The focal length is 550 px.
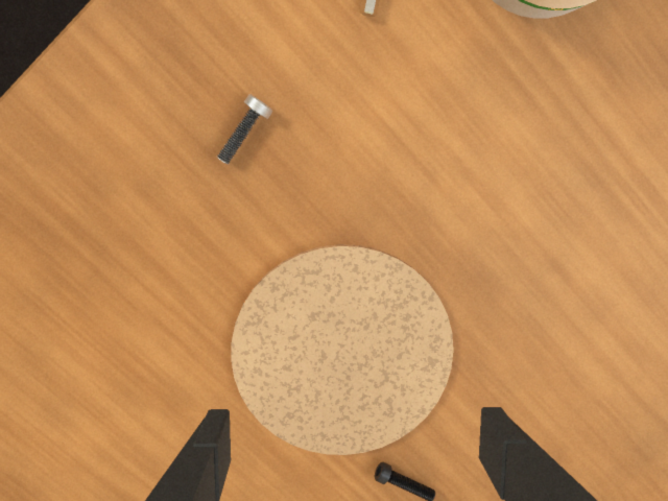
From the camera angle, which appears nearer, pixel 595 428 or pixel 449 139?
pixel 449 139

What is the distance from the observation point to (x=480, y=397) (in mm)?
256

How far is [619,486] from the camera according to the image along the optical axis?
0.269 meters

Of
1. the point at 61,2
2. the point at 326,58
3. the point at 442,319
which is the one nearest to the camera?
the point at 326,58

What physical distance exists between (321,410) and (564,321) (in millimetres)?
118

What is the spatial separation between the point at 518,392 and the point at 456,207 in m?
0.094

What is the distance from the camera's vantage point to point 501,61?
0.224 m

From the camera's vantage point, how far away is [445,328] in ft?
0.799

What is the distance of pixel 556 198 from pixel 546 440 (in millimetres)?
117

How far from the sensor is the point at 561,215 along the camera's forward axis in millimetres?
239

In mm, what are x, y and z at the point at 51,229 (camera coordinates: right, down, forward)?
(-119, -9, 231)

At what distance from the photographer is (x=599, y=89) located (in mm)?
228

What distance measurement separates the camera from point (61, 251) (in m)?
0.233

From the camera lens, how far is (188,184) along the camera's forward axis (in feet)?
0.752

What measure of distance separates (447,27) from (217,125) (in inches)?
3.99

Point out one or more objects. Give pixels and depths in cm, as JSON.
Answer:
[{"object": "bolt", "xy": [244, 127], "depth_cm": 21.8}, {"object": "coaster", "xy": [341, 350], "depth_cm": 24.4}]

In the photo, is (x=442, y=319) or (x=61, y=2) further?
(x=61, y=2)

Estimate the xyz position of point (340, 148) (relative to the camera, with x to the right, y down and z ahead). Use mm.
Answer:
(3, -43, 229)
